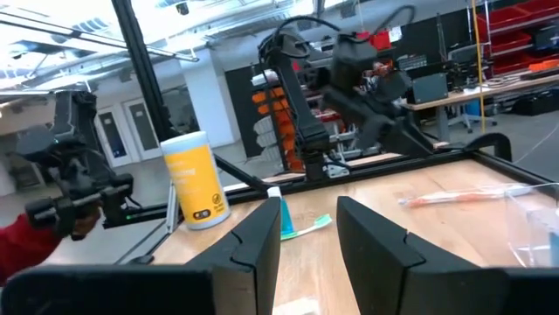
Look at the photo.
Ranking pixel (275, 110) and pixel (420, 89) by distance from the camera, which comes out farther?
A) pixel (275, 110)
B) pixel (420, 89)
Answer: A)
Report the point-to-point distance between pixel (464, 87) and pixel (23, 22).
A) 30 ft
B) 15 ft
C) 61 ft
Answer: B)
please estimate depth for pixel (123, 108)
A) 8 ft
B) 11 ft
C) 16 ft
Answer: C)
How far is pixel (275, 117) from where the picture was taken?
A) 9 ft
B) 4 ft
Answer: A)
depth of pixel (23, 22)
A) 10 ft
B) 5 ft
Answer: A)
